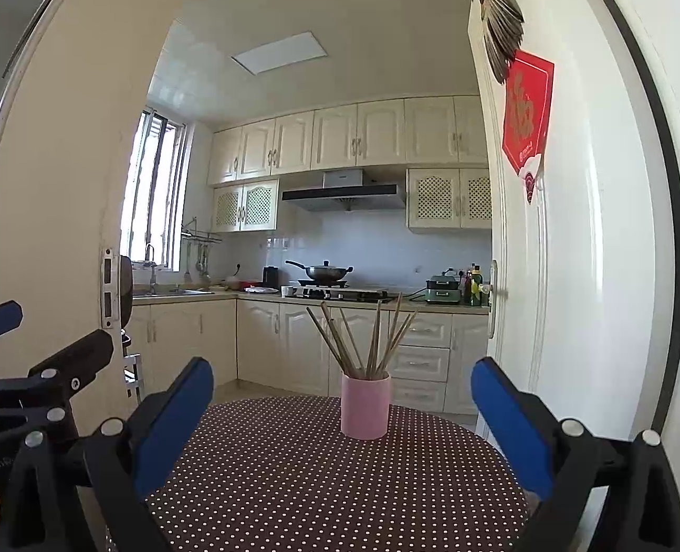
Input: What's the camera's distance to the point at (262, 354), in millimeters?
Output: 2322
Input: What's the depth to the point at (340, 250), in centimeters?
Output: 263.3
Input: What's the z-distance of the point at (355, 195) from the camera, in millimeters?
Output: 2196
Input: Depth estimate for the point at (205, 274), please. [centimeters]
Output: 275.6
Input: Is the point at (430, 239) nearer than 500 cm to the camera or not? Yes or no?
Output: Yes
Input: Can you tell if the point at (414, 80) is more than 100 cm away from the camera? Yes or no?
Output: Yes
